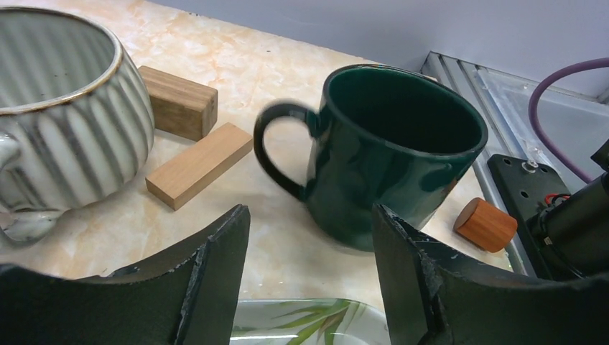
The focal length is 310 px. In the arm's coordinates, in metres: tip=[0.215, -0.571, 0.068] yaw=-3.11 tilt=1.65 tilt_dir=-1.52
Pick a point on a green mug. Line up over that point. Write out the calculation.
Green mug: pixel (391, 154)
Going straight down, the gripper lands at: (292, 263)
Offset right in the image ≈ 0.028 m
Offset up in the image ≈ 0.008 m
Image right, in the arm's axes = (cos(yaw), sin(yaw)) = (cos(-3.11), sin(-3.11)) = (-1.000, -0.032)
Image up, in the arm's axes = (-sin(yaw), cos(yaw)) = (0.032, -1.000)
Move = offset right × image right + offset up × image up = 0.028 × (-1.000, -0.032) + 0.008 × (0.032, -1.000) = (-0.028, -0.009) m
New position = tip + move = (0.215, -0.571) + (-0.028, -0.009) = (0.187, -0.580) m
Distance to move = √((-0.028)² + (-0.009)²) = 0.029 m
Lined up to begin with (within 0.02 m)? 0.029 ≥ 0.02, so no
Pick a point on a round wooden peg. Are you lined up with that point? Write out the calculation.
Round wooden peg: pixel (486, 224)
Going straight down, the gripper lands at: (292, 263)
Offset right in the image ≈ 0.130 m
Offset up in the image ≈ 0.033 m
Image right, in the arm's axes = (cos(yaw), sin(yaw)) = (cos(-3.11), sin(-3.11)) = (-1.000, -0.032)
Image up, in the arm's axes = (-sin(yaw), cos(yaw)) = (0.032, -1.000)
Move = offset right × image right + offset up × image up = 0.130 × (-1.000, -0.032) + 0.033 × (0.032, -1.000) = (-0.129, -0.037) m
New position = tip + move = (0.215, -0.571) + (-0.129, -0.037) = (0.086, -0.608) m
Distance to move = √((-0.129)² + (-0.037)²) = 0.134 m
Lined up (within 0.02 m)? 0.134 ≥ 0.02, so no
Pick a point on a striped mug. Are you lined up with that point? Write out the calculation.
Striped mug: pixel (64, 108)
Going straight down, the gripper lands at: (292, 263)
Offset right in the image ≈ -0.108 m
Offset up in the image ≈ 0.015 m
Image right, in the arm's axes = (cos(yaw), sin(yaw)) = (cos(-3.11), sin(-3.11)) = (-1.000, -0.032)
Image up, in the arm's axes = (-sin(yaw), cos(yaw)) = (0.032, -1.000)
Move = offset right × image right + offset up × image up = -0.108 × (-1.000, -0.032) + 0.015 × (0.032, -1.000) = (0.108, -0.012) m
New position = tip + move = (0.215, -0.571) + (0.108, -0.012) = (0.323, -0.583) m
Distance to move = √(0.108² + (-0.012)²) = 0.109 m
Lined up (within 0.02 m)? 0.109 ≥ 0.02, so no
